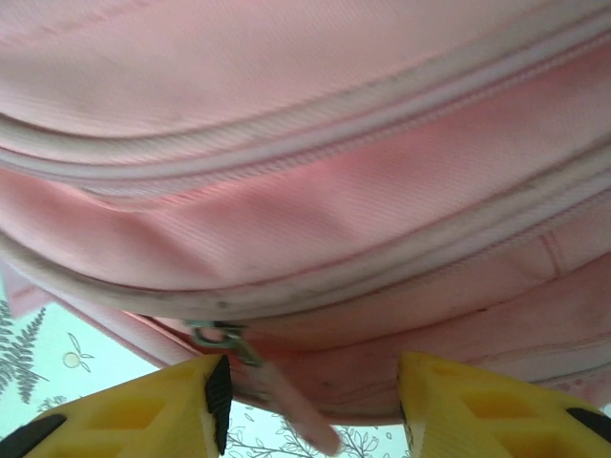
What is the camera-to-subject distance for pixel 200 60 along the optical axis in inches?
3.42

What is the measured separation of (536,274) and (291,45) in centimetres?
9.0

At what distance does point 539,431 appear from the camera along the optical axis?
5.8 cm

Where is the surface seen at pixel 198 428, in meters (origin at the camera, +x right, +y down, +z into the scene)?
(-0.021, 0.038, 0.070)

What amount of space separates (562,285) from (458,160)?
0.053m

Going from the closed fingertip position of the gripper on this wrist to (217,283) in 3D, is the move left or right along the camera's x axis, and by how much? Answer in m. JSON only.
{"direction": "left", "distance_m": 0.024}

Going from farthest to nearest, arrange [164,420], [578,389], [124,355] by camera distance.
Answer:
[124,355] → [578,389] → [164,420]

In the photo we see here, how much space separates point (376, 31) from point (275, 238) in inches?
2.11

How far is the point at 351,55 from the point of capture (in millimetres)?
85

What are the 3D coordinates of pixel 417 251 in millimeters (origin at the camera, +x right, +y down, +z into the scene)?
(27, 6, 92)

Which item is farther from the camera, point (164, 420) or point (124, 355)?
point (124, 355)

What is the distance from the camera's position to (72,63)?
88mm

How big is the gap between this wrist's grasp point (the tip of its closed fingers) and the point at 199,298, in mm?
34

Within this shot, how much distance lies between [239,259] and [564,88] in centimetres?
8.8

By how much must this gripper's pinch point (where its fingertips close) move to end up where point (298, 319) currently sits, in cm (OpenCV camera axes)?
(-0.4, -1.1, 0.6)

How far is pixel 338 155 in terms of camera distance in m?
0.088

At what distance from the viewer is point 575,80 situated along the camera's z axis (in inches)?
3.43

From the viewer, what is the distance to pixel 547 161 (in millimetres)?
90

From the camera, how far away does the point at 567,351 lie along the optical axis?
10.6cm

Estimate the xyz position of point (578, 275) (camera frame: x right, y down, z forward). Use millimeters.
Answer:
(78, 13, 107)

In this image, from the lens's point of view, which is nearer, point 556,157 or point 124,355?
point 556,157

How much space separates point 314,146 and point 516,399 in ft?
0.214

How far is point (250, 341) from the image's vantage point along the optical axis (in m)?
0.103

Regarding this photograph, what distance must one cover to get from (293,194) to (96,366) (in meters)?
0.165

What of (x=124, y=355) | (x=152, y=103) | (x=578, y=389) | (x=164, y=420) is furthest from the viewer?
(x=124, y=355)

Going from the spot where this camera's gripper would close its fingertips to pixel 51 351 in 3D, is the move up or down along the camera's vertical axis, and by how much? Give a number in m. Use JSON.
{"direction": "down", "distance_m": 0.028}

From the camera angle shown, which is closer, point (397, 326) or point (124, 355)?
point (397, 326)
